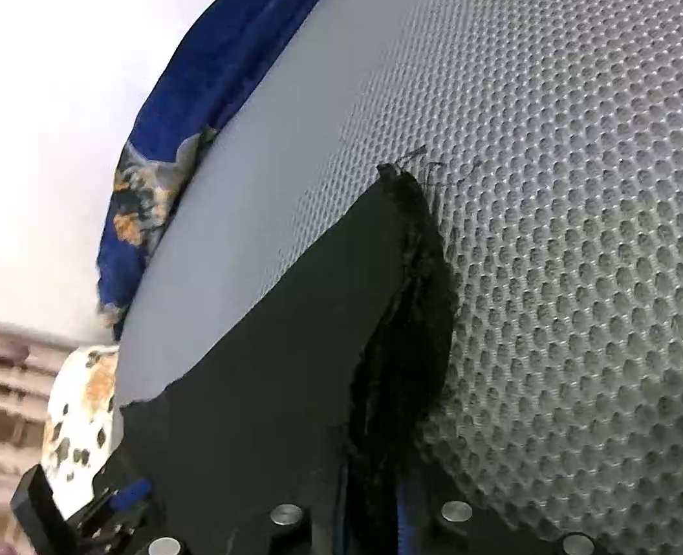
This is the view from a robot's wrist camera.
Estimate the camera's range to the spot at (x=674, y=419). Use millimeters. ~54 millimeters
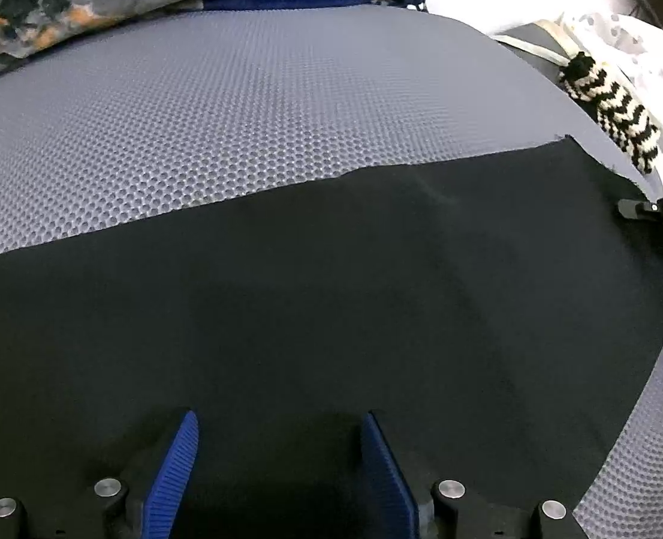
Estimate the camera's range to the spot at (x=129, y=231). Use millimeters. ~156 millimeters
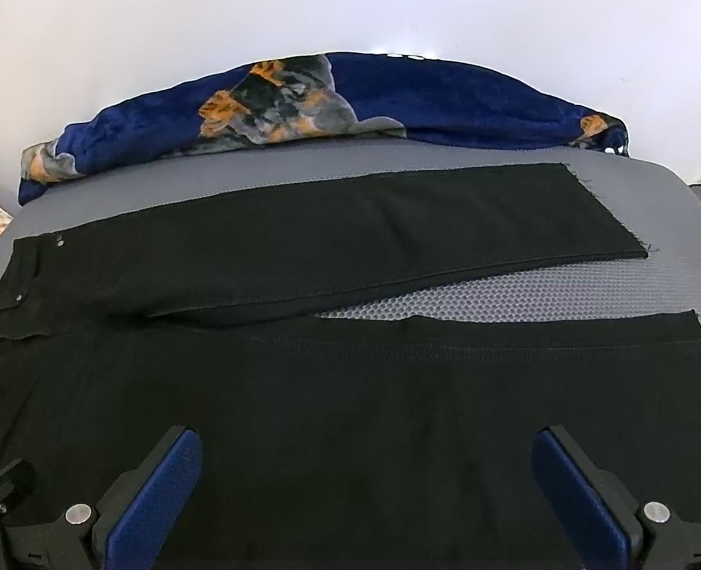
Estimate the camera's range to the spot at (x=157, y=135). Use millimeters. ~509 millimeters
